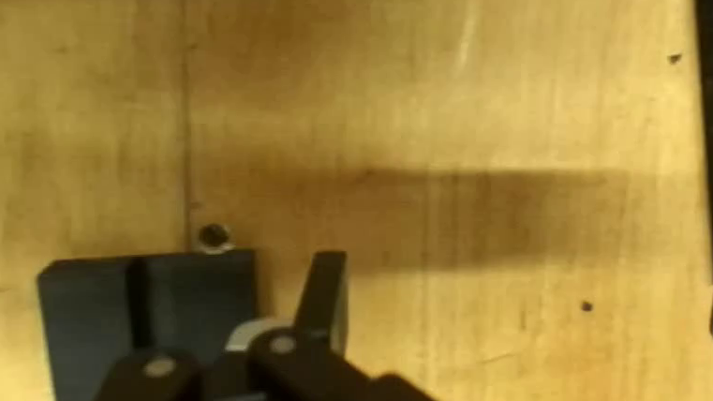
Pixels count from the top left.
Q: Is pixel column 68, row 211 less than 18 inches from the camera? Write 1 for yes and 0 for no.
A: 1
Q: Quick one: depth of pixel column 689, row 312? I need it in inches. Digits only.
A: 9.9
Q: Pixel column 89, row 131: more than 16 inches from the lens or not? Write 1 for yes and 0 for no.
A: 0
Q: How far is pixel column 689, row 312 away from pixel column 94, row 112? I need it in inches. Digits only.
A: 8.6
